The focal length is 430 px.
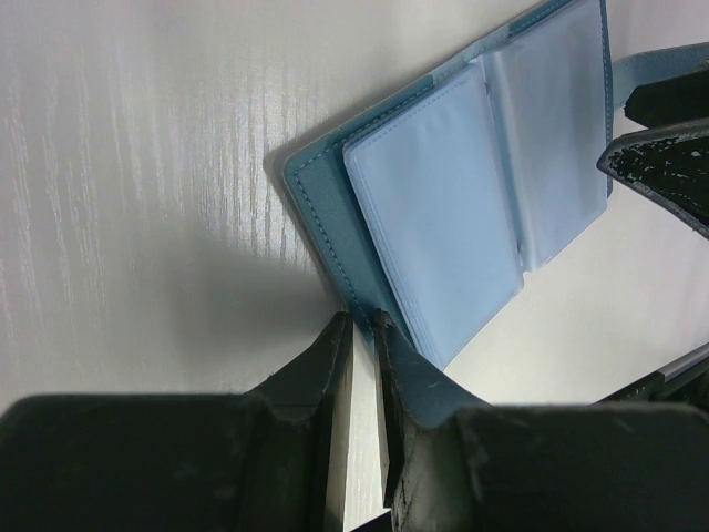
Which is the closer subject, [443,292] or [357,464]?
[443,292]

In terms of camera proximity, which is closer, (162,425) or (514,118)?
(162,425)

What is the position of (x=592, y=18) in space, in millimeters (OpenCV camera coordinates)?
(91, -97, 167)

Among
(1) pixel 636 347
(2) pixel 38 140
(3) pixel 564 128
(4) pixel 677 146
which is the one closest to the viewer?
(2) pixel 38 140

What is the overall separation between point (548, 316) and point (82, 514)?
233mm

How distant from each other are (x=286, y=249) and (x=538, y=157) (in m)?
0.11

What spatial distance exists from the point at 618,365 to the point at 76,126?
1.114ft

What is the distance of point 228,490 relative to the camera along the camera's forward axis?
0.03 meters

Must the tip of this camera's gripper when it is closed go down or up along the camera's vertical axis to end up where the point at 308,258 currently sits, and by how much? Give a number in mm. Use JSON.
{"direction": "up", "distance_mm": 22}

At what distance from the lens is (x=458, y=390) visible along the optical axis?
0.08m

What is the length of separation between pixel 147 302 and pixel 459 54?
12.1cm

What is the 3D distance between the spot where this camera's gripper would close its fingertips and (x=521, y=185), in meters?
0.08

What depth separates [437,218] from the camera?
0.478ft

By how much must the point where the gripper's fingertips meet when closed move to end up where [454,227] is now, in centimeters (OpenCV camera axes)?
(3.2, -3.3, 0.2)

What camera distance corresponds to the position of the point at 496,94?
15.0cm

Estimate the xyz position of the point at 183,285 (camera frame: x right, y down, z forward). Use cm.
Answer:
(-4.8, 0.5, 11.6)

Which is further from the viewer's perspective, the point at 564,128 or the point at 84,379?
the point at 564,128

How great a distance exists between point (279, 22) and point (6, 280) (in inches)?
3.48

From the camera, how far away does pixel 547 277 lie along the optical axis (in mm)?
217

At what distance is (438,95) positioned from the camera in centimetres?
13.4

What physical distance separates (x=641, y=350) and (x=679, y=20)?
22.3 cm

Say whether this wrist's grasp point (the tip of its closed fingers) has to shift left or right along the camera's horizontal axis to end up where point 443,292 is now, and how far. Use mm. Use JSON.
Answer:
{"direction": "right", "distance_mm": 29}

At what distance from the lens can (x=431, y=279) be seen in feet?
0.49

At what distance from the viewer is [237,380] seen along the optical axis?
5.29 inches

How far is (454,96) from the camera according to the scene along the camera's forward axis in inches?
5.42

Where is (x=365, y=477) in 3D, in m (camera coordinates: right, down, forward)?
(0.002, 0.090, 0.184)

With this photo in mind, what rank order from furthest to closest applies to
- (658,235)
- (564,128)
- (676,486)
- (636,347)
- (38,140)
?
1. (636,347)
2. (658,235)
3. (564,128)
4. (38,140)
5. (676,486)
